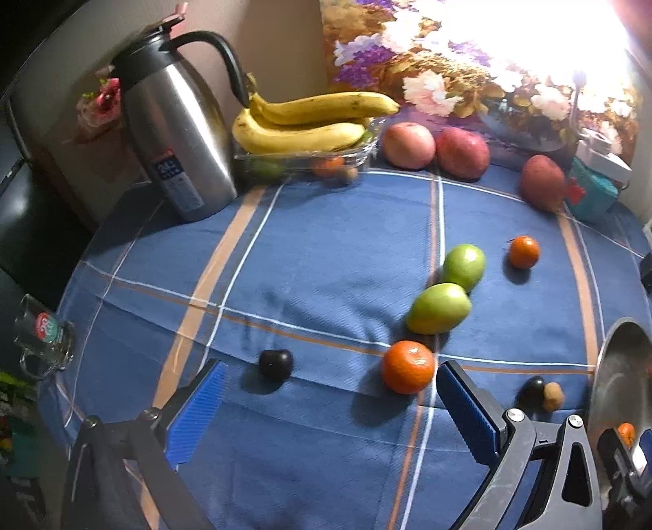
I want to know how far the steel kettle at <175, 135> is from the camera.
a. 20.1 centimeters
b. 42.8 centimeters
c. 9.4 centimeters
a. 20.1 centimeters
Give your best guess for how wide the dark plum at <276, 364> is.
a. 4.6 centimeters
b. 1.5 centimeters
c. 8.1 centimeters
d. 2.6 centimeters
d. 2.6 centimeters
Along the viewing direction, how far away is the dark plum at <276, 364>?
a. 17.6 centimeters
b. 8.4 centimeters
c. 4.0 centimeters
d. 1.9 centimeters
a. 17.6 centimeters
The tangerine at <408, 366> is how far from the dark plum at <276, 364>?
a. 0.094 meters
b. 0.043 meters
a. 0.094 meters
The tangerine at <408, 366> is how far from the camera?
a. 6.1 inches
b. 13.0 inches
a. 6.1 inches
